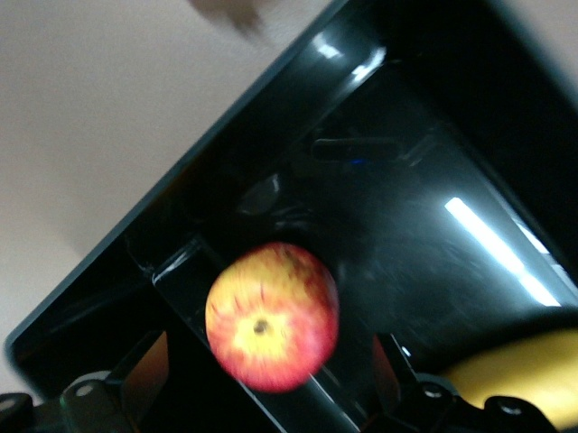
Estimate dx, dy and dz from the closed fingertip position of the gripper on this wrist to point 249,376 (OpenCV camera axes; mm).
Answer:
(-10, 14, 5)

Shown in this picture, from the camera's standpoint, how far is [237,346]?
0.166 meters

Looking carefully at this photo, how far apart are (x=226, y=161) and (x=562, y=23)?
0.600 feet

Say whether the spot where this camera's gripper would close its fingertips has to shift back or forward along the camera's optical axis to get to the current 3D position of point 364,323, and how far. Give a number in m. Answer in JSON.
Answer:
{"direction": "forward", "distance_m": 0.061}

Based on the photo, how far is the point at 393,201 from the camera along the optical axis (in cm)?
20.8

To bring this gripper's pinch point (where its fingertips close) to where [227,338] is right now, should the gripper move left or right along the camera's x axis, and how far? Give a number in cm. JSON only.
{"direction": "left", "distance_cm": 2.1}

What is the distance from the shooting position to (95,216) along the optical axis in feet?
0.830

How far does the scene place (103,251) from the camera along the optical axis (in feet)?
0.458

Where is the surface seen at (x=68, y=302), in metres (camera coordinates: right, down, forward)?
(-0.105, 0.039, 0.164)

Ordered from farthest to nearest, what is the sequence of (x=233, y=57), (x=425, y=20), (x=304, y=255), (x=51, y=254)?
(x=51, y=254) → (x=233, y=57) → (x=304, y=255) → (x=425, y=20)

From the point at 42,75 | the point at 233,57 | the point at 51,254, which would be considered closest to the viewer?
the point at 233,57

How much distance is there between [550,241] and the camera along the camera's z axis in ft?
0.634

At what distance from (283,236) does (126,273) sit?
0.317ft

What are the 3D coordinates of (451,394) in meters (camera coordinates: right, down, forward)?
(0.048, 0.053, 0.105)

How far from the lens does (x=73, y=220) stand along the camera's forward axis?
0.257 meters

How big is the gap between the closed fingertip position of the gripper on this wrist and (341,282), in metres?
0.076

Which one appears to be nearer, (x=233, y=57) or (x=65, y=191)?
(x=233, y=57)

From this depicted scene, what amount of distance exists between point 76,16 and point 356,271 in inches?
9.69

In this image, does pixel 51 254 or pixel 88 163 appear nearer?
pixel 88 163

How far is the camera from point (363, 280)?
220 mm

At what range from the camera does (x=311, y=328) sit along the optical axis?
0.525ft

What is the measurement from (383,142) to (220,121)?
0.379ft

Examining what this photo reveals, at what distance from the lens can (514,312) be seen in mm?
206

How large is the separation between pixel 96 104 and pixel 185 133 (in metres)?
0.069

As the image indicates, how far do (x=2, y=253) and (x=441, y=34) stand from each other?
13.28 inches

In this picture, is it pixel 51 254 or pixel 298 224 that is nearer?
pixel 298 224

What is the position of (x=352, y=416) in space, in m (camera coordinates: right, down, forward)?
(0.042, 0.135, 0.239)
